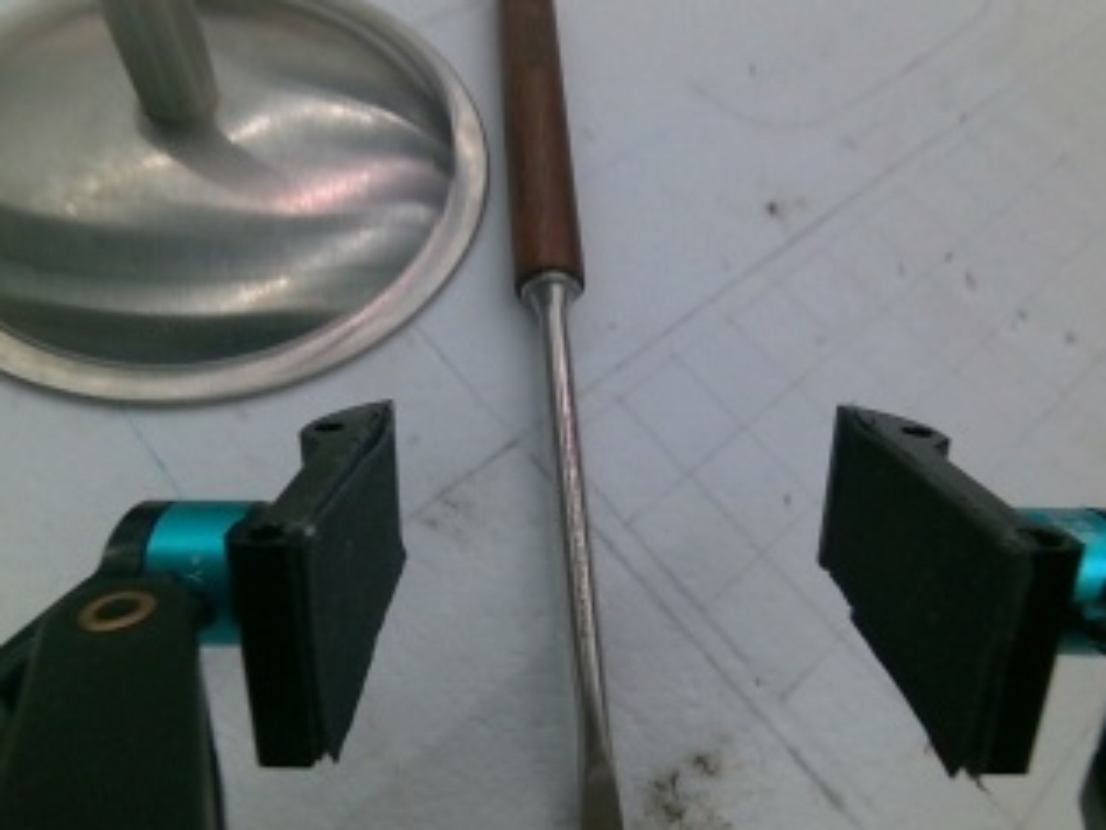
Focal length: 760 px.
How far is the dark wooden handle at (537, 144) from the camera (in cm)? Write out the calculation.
Physical span ≈ 1.6 cm
Opposite edges: (510, 147), (569, 141)
Apparent span = √((569 - 510)² + (147 - 141)²) = 59 px
Distance from the camera = focal length · physical span / apparent span = 760 · 1.6 / 59 = 20.6 cm
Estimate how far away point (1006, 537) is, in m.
0.071
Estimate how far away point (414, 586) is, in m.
0.158
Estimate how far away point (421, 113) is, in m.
0.213
